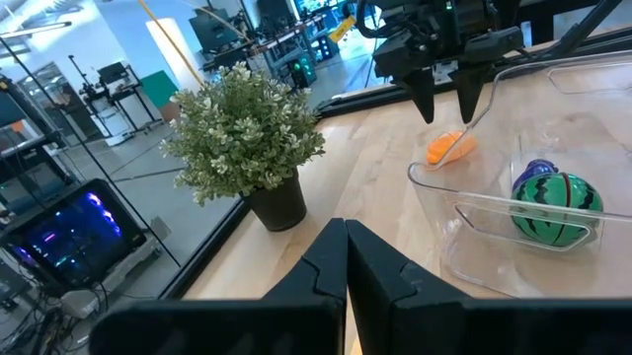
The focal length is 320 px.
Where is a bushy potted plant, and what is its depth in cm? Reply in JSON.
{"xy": [244, 139], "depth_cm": 34.1}
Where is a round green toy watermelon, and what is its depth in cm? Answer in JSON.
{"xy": [558, 188], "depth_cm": 24.7}
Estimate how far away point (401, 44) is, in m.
0.34
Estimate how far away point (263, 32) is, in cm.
452.9
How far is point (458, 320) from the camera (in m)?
0.04
